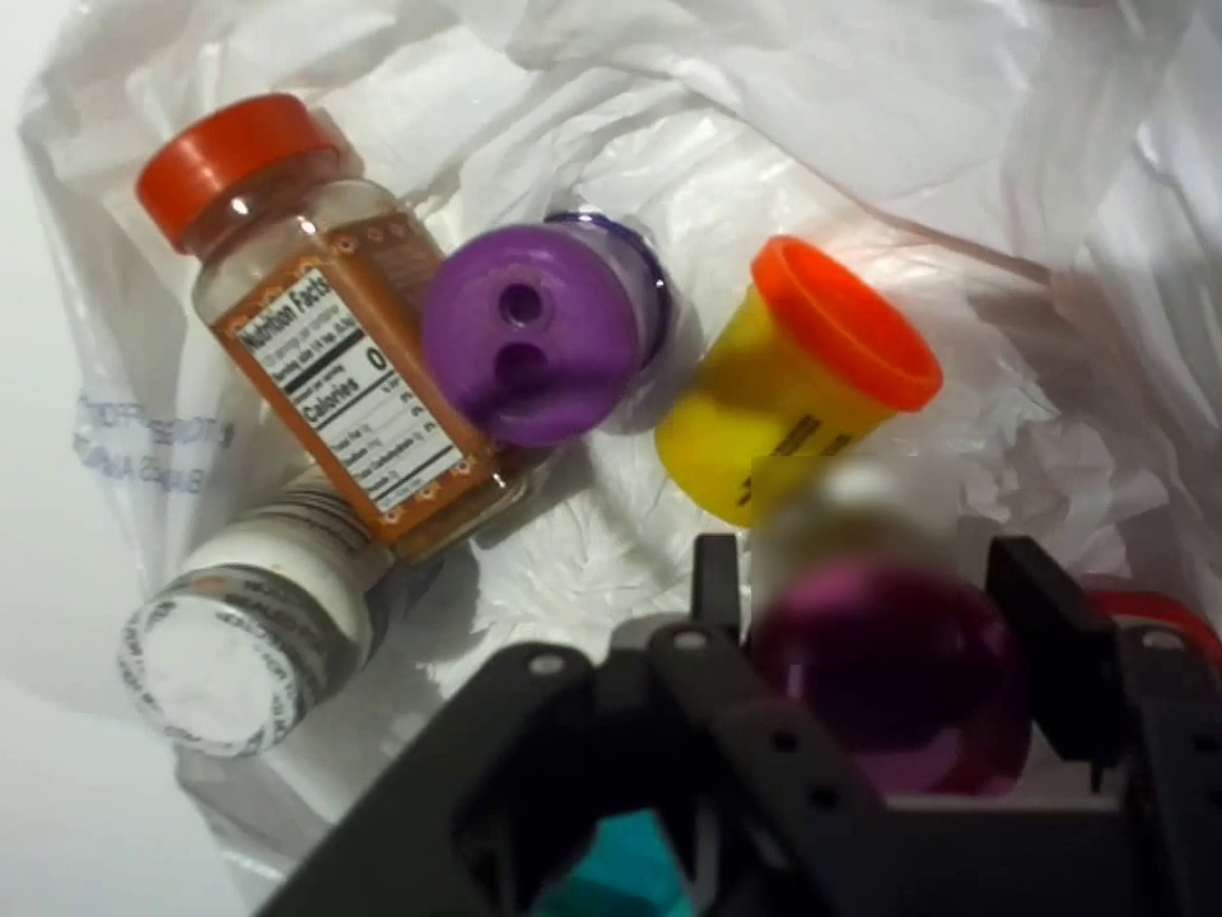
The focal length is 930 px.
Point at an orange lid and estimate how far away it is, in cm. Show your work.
Location: (838, 316)
Opposite edges: (757, 253), (933, 394)
Span in pixels = √((933 − 757)² + (394 − 253)²) = 226 px
Actual span ≈ 4.8 cm
Depth = focal length × actual span / span in pixels = 930 × 4.8 / 226 = 19.8 cm
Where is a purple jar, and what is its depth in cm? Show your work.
Location: (549, 294)
Opposite edges: (513, 226), (583, 433)
Span in pixels = √((583 − 513)² + (433 − 226)²) = 219 px
Actual span ≈ 4.4 cm
Depth = focal length × actual span / span in pixels = 930 × 4.4 / 219 = 18.7 cm
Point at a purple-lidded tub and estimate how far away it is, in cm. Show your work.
Location: (882, 645)
Opposite edges: (807, 573), (1018, 777)
Span in pixels = √((1018 − 807)² + (777 − 573)²) = 293 px
Actual span ≈ 4.5 cm
Depth = focal length × actual span / span in pixels = 930 × 4.5 / 293 = 14.3 cm
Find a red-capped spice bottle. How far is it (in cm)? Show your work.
Location: (317, 252)
Opposite edges: (193, 126), (500, 510)
Span in pixels = √((500 − 193)² + (510 − 126)²) = 492 px
Actual span ≈ 10.6 cm
Depth = focal length × actual span / span in pixels = 930 × 10.6 / 492 = 20.0 cm
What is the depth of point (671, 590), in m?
0.264
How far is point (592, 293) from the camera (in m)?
0.187
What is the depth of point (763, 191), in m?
0.221
